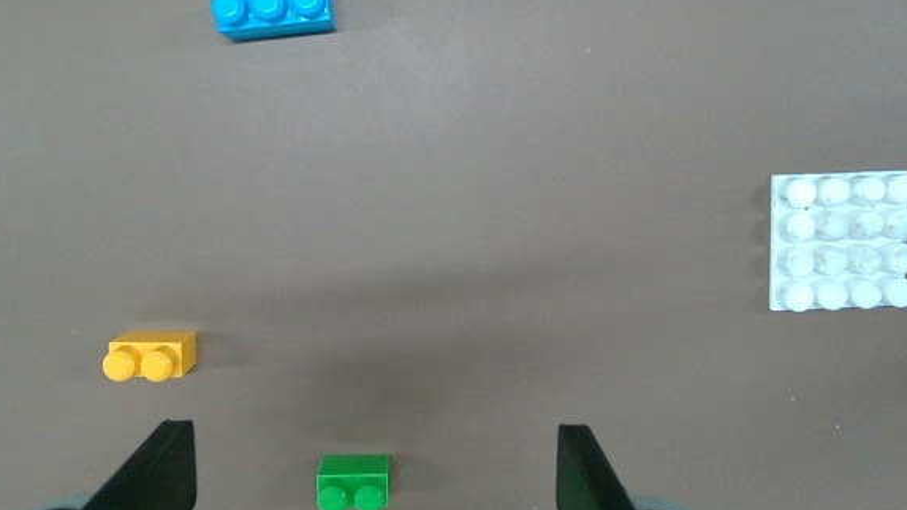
- What's the green two-stud brick near (356,483)'s width? Round it. Say it as you would aloud.
- six centimetres
- Please estimate how far the longer blue brick near (273,11) lies from the yellow block near (152,358). Round it. Say it as you would aloud.
- thirty centimetres
